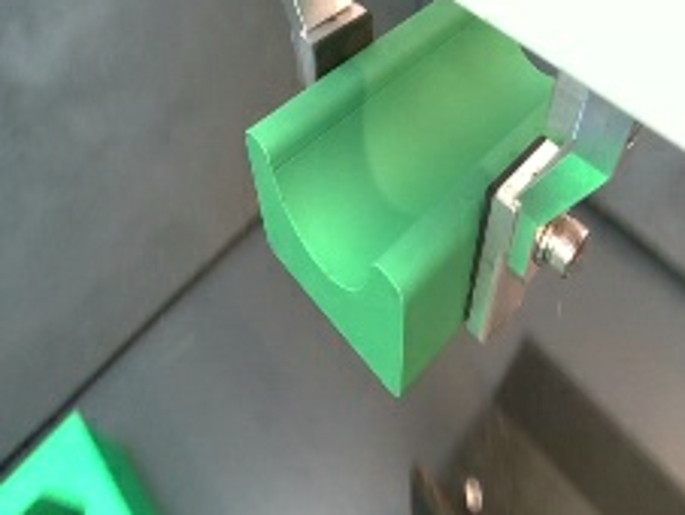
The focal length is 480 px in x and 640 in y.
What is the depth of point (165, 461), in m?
0.32
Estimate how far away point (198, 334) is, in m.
0.35
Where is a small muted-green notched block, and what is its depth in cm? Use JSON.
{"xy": [374, 183], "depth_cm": 14.1}
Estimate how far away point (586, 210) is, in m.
0.37
